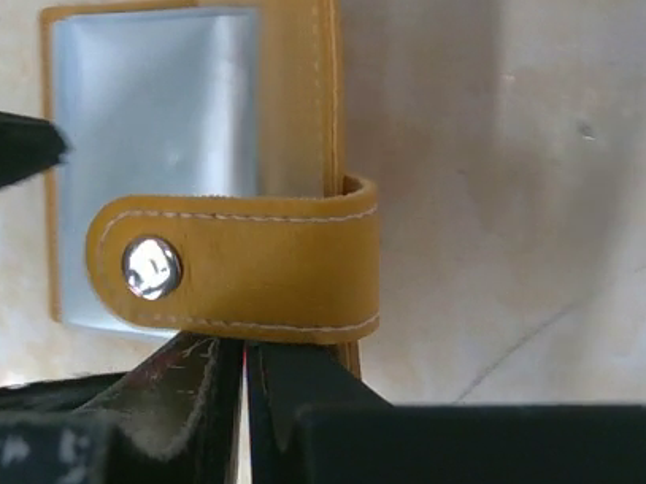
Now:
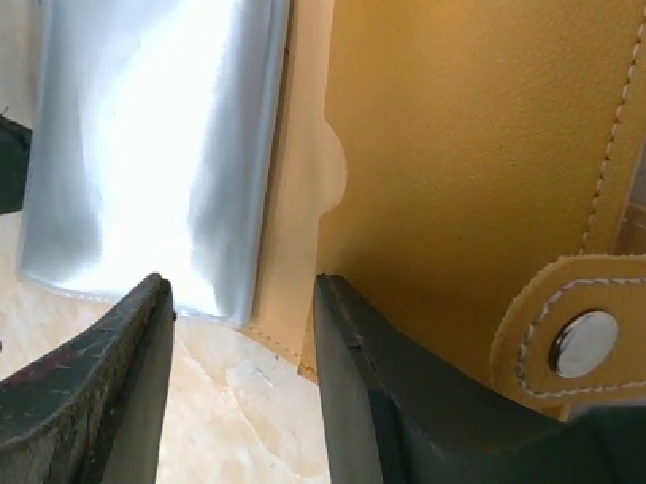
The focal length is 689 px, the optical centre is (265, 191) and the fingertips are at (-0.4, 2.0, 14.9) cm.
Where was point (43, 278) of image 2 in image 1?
[89, 323]
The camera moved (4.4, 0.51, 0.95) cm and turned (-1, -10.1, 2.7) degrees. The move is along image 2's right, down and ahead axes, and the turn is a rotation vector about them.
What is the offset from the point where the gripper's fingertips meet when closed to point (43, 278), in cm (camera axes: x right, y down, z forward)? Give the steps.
In image 1: (89, 323)
Lens distortion: small
With the camera's turn undone = (89, 323) rotated by (1, 10.1, -2.7) degrees = (220, 312)
Disparity in x = 220 − 43 = 177 px
Pixels from centre = 220 − 265 = -45 px
Depth = (focal length × move right − pixels from centre × move ahead) ÷ disparity = (689 × 4.4 − (-45) × 0.95) ÷ 177 = (3031.6 − (-42.75)) ÷ 177 = 3074.35 ÷ 177 = 17.4 cm
Right of the camera = (x − centre x) × depth ÷ focal length = (43 − 265) × 17.4 ÷ 689 = -5.6 cm
Down from the camera = (y − centre y) × depth ÷ focal length = (278 − 191) × 17.4 ÷ 689 = 2.2 cm
From the fingertips = (right, down, depth) − fingertips = (-5.6, 2.2, 17.4) − (-0.4, 2.0, 14.9) = (-5.2, 0.2, 2.5) cm
Between the fingers? no
